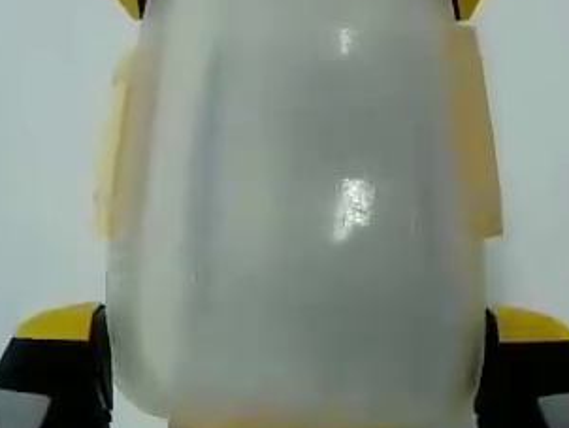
[request] Who's closer to the camera, the spot at pixel 568,74 or the spot at pixel 40,293?
[reply] The spot at pixel 568,74
[request] What's the depth to the spot at pixel 517,229?
[reply] 6.3 inches
[request] In this picture, how far from the camera is the spot at pixel 10,334?
[reply] 8.2 inches
[request] whether the spot at pixel 554,31 is farther from the viewer than the spot at pixel 63,100
Yes or no?
[reply] No
